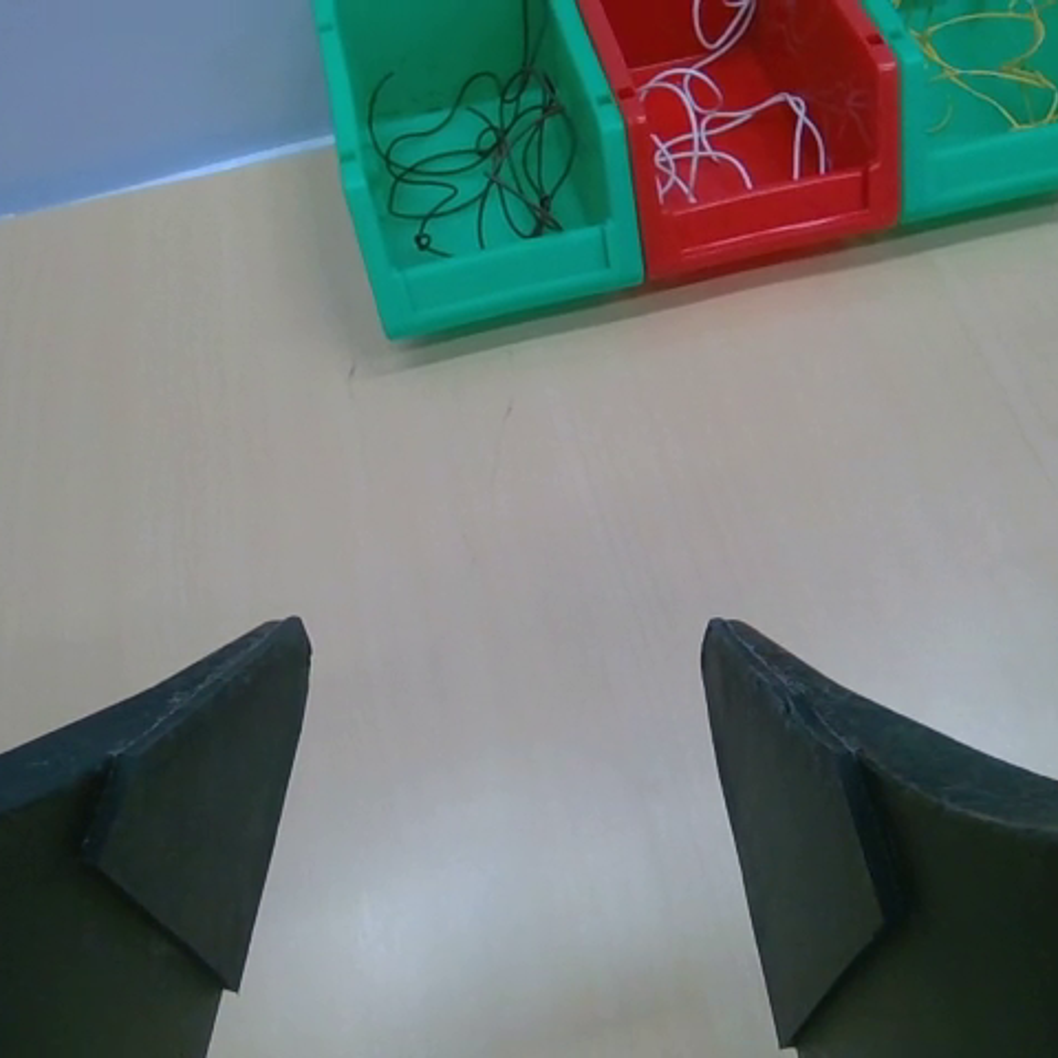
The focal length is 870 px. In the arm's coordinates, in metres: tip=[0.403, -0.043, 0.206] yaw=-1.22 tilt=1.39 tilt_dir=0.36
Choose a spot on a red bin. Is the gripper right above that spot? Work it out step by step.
Red bin: pixel (823, 54)
Going straight down, the gripper lands at: (564, 831)
Error right in the image ≈ 0.133 m
Error up in the image ≈ 0.335 m
Image right, in the arm's axes = (cos(yaw), sin(yaw)) = (cos(-1.22), sin(-1.22)) = (0.344, -0.939)
Image up, in the arm's axes = (-sin(yaw), cos(yaw)) = (0.939, 0.344)
Move = error right * image right + error up * image up = 0.133 * (0.344, -0.939) + 0.335 * (0.939, 0.344) = (0.360, -0.010) m
New position = tip + move = (0.403, -0.043) + (0.360, -0.010) = (0.763, -0.053) m
Distance to move = sqrt(0.360^2 + (-0.010)^2) = 0.360 m
Lined up (within 0.02 m)? 0.360 >= 0.02, so no
